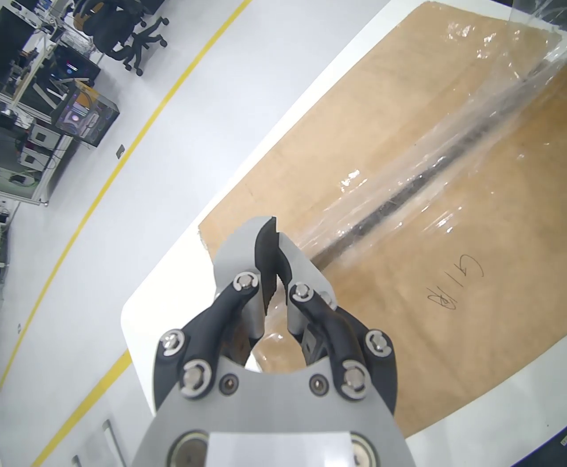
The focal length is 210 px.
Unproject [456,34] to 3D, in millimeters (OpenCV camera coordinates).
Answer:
(146, -163, 149)

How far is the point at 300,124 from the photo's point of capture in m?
0.204

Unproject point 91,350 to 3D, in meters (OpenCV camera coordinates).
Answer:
(-1.453, 0.900, 1.558)

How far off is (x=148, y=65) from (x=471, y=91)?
9.323 feet

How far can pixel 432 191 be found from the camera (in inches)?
5.57

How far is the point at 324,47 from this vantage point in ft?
3.773

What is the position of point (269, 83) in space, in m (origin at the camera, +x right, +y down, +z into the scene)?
(-0.043, -0.935, 1.275)

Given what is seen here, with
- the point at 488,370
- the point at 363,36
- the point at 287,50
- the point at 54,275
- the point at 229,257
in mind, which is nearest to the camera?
the point at 229,257

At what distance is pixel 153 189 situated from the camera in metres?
1.572

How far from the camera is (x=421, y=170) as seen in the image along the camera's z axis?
5.77 inches

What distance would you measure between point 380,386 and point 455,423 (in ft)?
1.014

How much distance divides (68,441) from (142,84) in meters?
3.278

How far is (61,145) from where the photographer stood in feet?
7.280

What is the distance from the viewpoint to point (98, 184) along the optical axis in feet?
6.488

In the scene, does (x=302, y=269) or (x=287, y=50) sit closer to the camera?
(x=302, y=269)

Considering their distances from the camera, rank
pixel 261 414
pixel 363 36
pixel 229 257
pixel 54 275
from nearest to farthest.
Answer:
pixel 261 414 → pixel 229 257 → pixel 363 36 → pixel 54 275

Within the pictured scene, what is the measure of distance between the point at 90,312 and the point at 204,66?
2.175 metres

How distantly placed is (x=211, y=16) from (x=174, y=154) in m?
1.330

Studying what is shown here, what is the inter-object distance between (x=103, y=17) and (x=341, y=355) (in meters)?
3.045

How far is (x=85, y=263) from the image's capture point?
1.819 meters

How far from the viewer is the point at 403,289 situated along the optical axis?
0.459 feet

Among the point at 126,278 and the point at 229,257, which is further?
the point at 126,278

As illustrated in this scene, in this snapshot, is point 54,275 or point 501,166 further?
point 54,275
